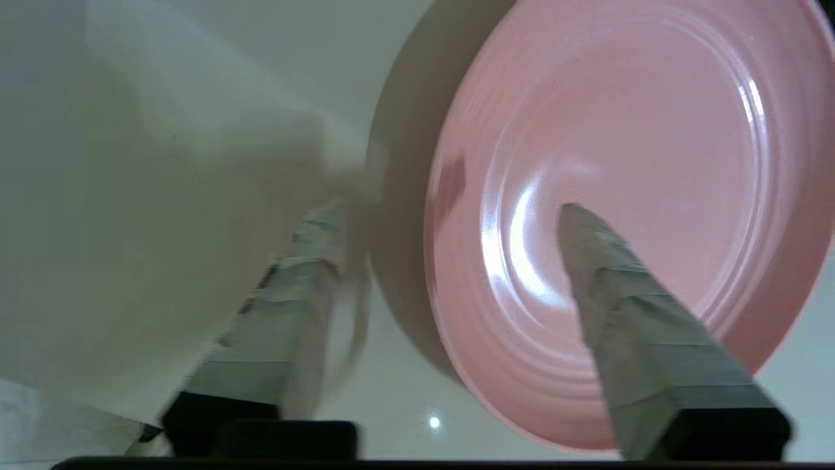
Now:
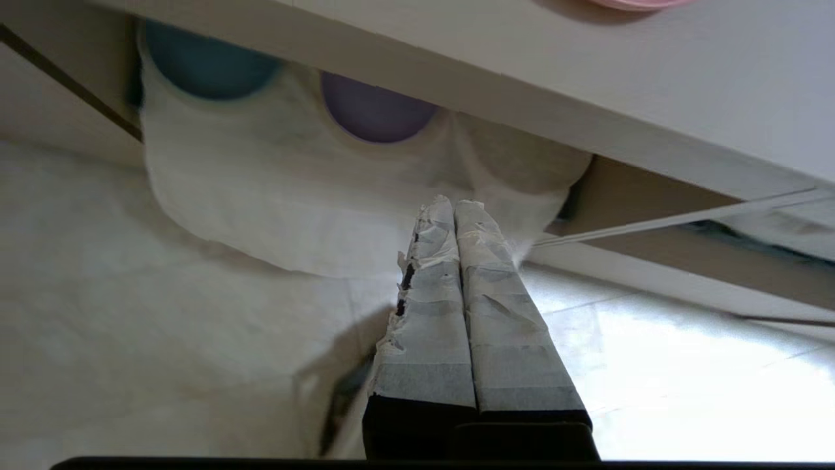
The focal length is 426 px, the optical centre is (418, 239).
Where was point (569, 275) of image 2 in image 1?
hidden
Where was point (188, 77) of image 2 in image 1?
out of view
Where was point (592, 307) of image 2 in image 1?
hidden
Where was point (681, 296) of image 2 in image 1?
hidden
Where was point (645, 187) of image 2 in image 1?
hidden
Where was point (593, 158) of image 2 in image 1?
hidden
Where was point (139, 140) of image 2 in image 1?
out of view
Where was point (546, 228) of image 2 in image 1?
hidden
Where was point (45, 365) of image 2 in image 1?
out of view
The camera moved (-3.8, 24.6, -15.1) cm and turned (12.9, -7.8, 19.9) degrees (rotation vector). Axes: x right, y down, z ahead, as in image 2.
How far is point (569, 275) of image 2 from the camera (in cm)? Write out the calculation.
Same point in image 1: hidden, so can't triangulate
Estimated depth ≈ 129.5 cm
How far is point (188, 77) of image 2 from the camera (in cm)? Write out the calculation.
Same point in image 1: out of view, so can't triangulate
Estimated depth ≈ 65.6 cm
